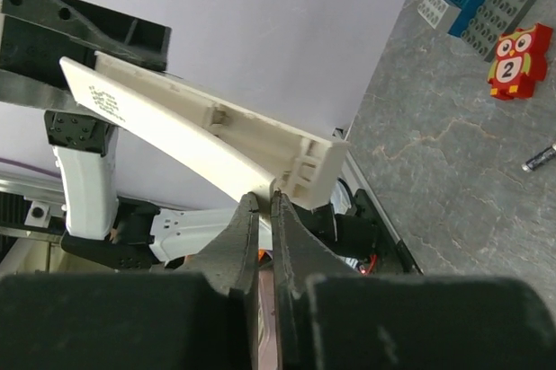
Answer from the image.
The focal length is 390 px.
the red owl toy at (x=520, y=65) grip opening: 5.2cm.
